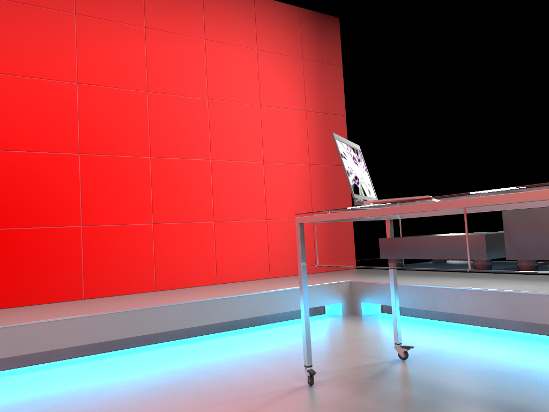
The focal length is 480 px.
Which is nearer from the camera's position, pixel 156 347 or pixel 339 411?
pixel 339 411

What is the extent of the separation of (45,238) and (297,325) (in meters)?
1.76

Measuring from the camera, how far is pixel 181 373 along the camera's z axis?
2.19 metres

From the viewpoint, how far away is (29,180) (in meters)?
3.11

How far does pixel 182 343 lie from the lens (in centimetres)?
284

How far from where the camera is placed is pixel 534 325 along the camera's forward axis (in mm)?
2567

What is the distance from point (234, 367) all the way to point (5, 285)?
5.56 feet

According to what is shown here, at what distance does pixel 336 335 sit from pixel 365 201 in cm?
136

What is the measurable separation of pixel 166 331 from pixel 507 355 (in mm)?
1881

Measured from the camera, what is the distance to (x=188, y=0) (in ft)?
12.6

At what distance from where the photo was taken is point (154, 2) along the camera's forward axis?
12.1 feet

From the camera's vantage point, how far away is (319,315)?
3.55 m

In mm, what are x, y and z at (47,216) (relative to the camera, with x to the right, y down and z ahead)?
(-1501, 73, 3150)

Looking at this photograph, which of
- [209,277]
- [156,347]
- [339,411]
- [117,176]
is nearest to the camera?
[339,411]

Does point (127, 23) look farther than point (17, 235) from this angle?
Yes

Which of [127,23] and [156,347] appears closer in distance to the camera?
[156,347]

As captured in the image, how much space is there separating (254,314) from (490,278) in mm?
1547

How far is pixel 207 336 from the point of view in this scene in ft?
9.82

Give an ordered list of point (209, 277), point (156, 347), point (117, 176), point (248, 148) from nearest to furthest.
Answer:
point (156, 347) → point (117, 176) → point (209, 277) → point (248, 148)

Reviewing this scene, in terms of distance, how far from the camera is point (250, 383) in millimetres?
1976

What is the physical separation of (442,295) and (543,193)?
71.8 inches

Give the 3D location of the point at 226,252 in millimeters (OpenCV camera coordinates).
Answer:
(-388, 380, 3847)

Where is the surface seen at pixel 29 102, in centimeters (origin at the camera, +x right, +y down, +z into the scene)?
(-162, -69, 315)
